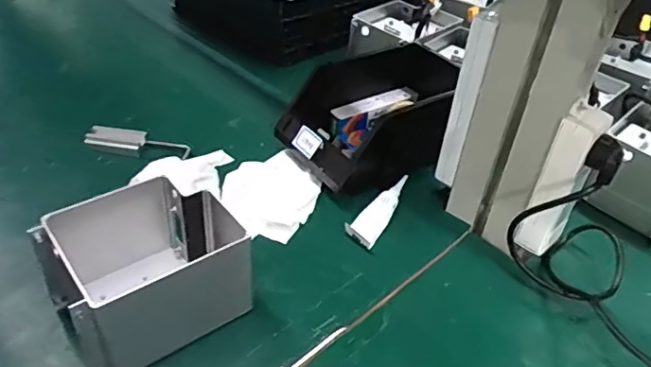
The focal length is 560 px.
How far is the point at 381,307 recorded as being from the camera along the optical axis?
1.916 ft

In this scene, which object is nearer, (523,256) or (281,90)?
(523,256)

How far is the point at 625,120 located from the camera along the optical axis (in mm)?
740

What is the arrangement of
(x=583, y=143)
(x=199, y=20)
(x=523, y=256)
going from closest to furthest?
(x=583, y=143), (x=523, y=256), (x=199, y=20)

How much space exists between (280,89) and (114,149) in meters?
0.369

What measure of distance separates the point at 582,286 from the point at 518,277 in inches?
3.66

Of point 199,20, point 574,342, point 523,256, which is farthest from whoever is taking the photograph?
point 199,20

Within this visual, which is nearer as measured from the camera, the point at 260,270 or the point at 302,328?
the point at 302,328

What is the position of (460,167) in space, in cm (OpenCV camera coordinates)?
(16.0, -1.9, 66.4)

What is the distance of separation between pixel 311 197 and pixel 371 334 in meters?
0.210

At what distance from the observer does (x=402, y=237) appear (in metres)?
0.663

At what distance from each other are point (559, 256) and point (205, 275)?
43.1 cm

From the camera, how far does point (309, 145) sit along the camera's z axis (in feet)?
2.359

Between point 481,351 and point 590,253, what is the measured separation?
219 mm

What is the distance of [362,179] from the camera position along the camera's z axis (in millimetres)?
702

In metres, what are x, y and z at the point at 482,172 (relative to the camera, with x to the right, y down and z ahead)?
(0.183, -0.013, 0.651)

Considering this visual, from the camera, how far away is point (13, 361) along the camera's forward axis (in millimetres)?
505

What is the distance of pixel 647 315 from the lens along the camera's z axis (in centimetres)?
60.7

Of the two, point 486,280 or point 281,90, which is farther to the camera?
point 281,90

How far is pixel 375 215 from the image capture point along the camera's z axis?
0.684 m

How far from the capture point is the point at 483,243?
66.8cm

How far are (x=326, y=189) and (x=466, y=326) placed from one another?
0.247 metres

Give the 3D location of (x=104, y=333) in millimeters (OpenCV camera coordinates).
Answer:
(-179, 122, 453)
